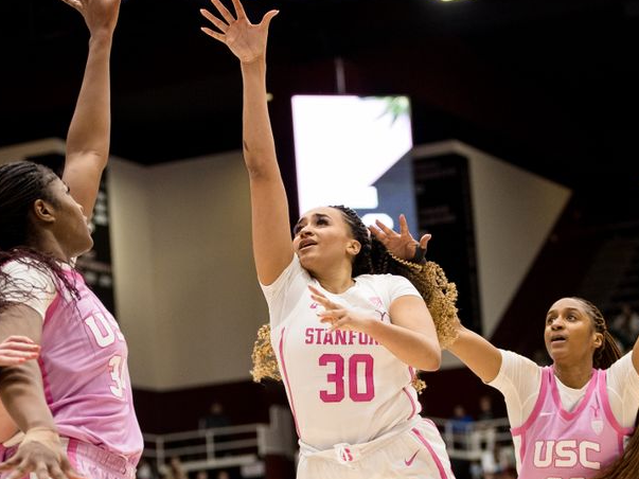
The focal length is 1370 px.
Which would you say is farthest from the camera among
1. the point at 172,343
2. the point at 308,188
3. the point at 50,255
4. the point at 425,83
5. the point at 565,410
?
the point at 172,343

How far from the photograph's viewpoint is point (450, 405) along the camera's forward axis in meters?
22.8

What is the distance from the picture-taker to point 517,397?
5.91m

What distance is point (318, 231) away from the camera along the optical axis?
194 inches

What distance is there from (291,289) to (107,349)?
4.41 feet

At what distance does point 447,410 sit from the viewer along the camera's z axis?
75.0 feet

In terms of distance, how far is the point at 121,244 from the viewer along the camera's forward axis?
22918 millimetres

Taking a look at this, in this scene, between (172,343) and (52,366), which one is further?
(172,343)

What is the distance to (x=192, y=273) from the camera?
23.8m

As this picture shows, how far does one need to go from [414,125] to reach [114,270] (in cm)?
596

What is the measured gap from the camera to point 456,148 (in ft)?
66.8

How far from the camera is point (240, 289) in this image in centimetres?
2356

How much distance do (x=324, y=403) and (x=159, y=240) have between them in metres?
19.4

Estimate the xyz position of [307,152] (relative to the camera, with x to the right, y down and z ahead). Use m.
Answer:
(-0.13, -1.01, 15.84)

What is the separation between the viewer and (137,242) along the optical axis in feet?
76.8

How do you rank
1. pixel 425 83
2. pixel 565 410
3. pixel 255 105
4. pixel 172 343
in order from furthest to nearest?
pixel 172 343
pixel 425 83
pixel 565 410
pixel 255 105

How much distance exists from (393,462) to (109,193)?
56.0 ft

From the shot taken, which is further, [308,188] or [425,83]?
[425,83]

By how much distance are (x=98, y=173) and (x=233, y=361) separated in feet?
64.6

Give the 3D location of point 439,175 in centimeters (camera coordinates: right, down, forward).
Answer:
(175, -94, 2005)

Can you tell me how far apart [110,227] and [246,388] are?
4.51 meters

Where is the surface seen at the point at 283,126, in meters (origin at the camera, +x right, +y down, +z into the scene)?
(-0.45, -1.40, 17.01)

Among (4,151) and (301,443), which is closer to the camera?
(301,443)
